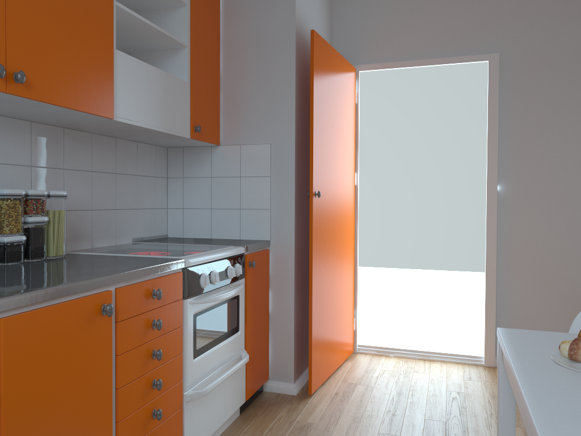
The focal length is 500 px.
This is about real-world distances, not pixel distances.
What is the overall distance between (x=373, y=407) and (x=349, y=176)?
150 cm

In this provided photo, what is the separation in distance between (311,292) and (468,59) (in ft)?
6.21

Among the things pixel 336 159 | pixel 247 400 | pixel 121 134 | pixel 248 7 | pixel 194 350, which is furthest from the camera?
pixel 336 159

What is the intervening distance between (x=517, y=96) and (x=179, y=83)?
7.18 ft

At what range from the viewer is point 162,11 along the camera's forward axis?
264 centimetres

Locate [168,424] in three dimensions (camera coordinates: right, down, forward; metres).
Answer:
(-0.39, 0.78, 1.84)

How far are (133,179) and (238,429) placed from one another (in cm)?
140

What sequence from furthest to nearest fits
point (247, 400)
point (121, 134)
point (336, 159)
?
point (336, 159) → point (247, 400) → point (121, 134)

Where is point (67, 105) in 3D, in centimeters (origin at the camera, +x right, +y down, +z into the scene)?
(-73, -38, 177)

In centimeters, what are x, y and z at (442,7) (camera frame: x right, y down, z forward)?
(113, -139, 341)

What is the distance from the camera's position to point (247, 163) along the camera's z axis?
2.90m

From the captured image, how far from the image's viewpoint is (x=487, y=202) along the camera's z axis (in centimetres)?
331

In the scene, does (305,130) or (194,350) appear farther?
(305,130)

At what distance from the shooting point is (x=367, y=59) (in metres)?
3.58

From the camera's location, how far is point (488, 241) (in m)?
3.31

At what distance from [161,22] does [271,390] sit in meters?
2.11

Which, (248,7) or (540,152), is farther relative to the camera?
(540,152)

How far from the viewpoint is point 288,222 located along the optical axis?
283 cm

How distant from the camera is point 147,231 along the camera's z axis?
289 centimetres

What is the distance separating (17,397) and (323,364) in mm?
2050

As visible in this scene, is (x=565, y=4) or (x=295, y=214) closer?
(x=295, y=214)

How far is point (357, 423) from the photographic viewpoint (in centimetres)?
246

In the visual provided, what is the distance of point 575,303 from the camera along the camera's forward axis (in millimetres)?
3185
